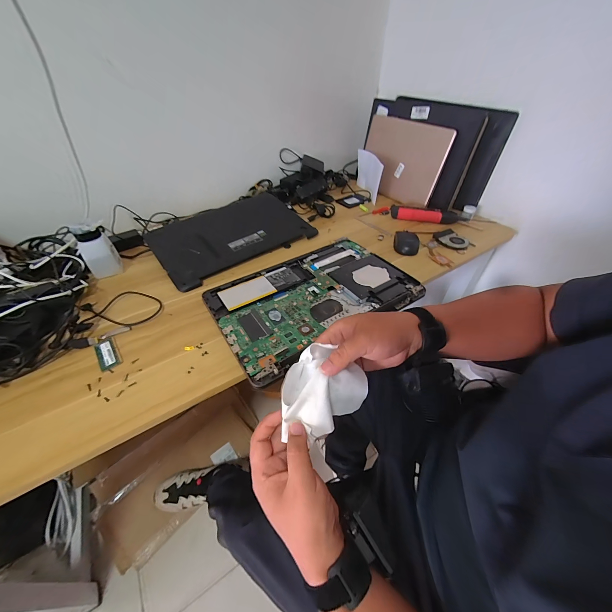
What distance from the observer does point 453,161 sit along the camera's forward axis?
0.69m

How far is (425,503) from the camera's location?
1.186ft

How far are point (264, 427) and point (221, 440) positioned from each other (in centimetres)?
79.4

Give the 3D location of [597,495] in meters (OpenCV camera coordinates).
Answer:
(0.227, 0.148, 0.207)

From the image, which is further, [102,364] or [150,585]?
[150,585]

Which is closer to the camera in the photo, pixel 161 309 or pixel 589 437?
pixel 589 437

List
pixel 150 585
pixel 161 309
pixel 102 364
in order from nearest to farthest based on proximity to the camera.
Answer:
1. pixel 102 364
2. pixel 161 309
3. pixel 150 585

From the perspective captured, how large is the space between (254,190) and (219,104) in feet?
0.81

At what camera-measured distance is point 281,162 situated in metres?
0.84

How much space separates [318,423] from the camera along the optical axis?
11.16 inches

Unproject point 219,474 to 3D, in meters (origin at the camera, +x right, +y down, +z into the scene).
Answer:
(-0.248, 0.484, 0.761)

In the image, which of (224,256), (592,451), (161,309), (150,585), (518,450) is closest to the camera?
(592,451)

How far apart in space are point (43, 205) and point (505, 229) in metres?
1.12

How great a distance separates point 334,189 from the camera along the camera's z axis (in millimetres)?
882

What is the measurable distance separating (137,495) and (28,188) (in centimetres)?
88.2

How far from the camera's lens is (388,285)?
1.709 feet

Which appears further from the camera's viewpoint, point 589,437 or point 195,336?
point 195,336

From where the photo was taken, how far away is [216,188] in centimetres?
80.9

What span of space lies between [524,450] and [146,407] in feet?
1.52

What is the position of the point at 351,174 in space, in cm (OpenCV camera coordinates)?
(16.7, -48.2, 97.0)

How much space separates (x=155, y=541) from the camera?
0.77 metres

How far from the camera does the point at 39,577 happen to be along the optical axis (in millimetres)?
734

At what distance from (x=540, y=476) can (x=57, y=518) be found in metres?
1.21
